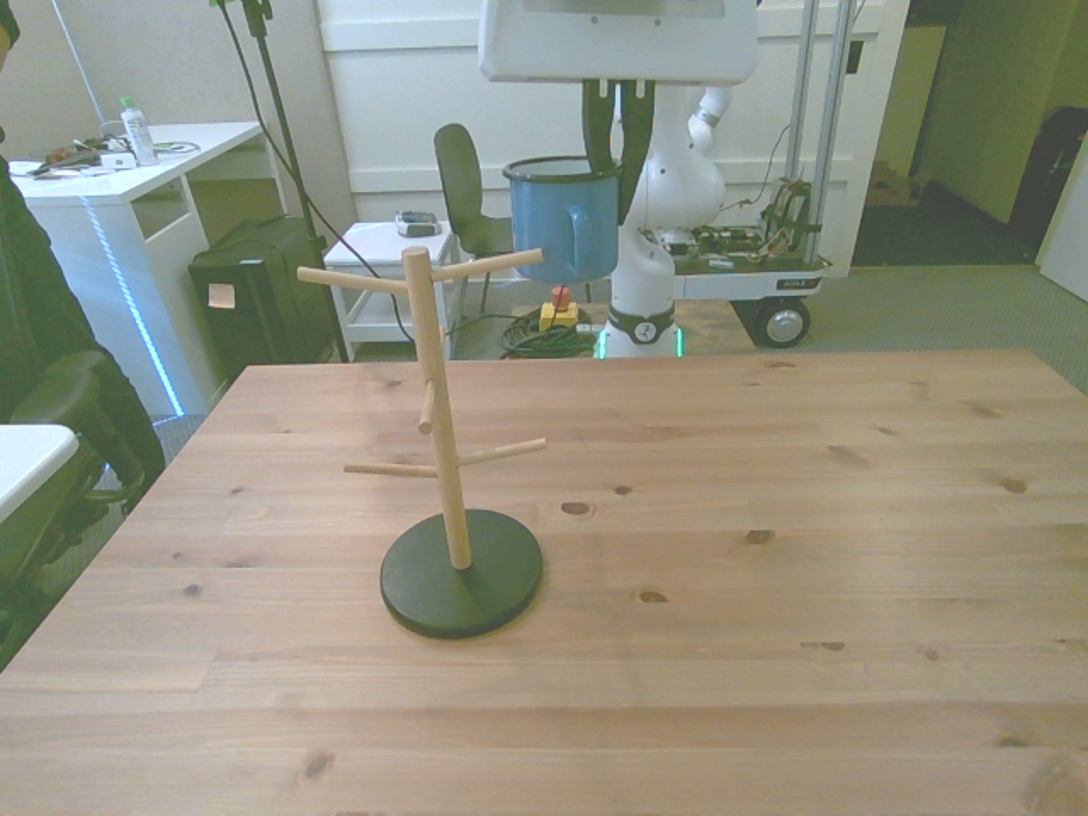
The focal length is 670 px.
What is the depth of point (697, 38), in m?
0.468
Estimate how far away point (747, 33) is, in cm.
47.2
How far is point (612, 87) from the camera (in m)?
0.476
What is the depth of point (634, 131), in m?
0.488
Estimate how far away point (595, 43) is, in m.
0.459
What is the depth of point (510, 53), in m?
0.452
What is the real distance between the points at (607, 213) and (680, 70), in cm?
10.9
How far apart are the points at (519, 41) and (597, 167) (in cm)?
10.0
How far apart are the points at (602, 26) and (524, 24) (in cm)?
5.4
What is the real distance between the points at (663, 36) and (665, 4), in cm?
2.0
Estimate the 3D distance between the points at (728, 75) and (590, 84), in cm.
10.0
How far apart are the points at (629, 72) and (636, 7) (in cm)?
4.1
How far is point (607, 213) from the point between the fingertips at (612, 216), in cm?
1.4
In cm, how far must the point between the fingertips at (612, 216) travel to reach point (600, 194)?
2.0
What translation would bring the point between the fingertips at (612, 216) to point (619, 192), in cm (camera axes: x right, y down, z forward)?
0.3, -1.3, -1.6
